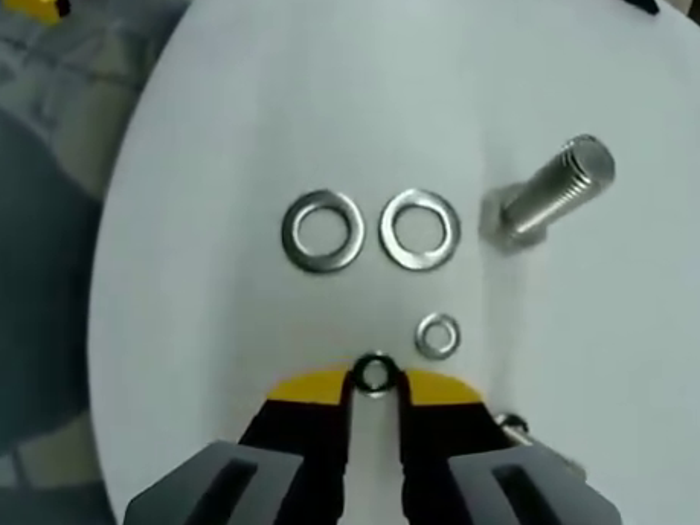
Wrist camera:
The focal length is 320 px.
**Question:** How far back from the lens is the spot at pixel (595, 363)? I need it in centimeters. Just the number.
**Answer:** 12.0

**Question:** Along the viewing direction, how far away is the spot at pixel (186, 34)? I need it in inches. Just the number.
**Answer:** 6.5

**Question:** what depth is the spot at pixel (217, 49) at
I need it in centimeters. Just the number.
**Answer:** 16.0

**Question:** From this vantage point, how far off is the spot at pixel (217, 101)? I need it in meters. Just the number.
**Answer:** 0.151

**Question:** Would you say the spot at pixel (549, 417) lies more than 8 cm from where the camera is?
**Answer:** Yes

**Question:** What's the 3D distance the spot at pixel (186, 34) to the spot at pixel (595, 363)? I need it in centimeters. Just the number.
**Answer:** 32.2

